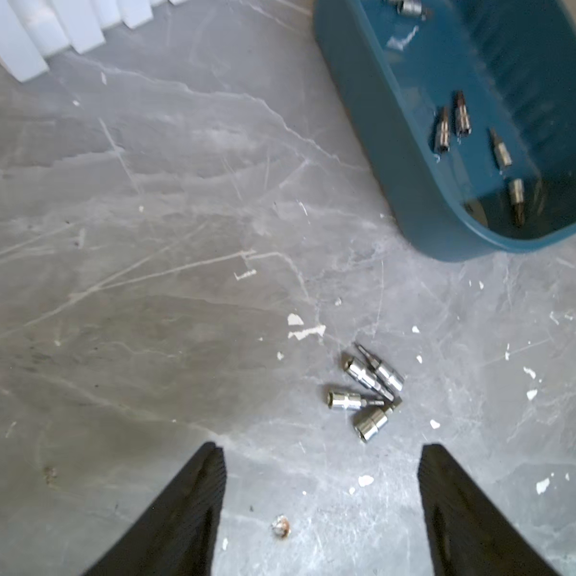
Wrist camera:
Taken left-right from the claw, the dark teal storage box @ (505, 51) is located 152 millimetres to the right.
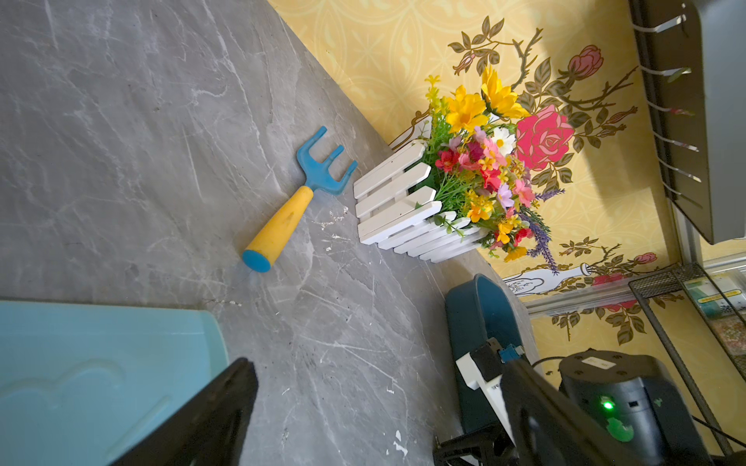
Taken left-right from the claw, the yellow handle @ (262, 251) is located 92 millimetres to the left.
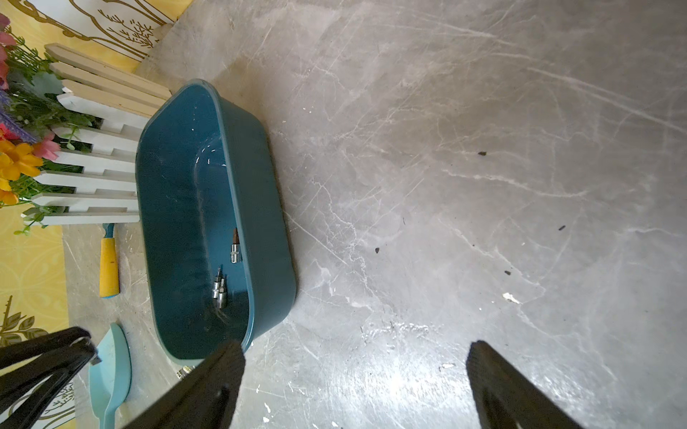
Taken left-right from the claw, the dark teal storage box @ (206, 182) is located 194 millimetres to the left.
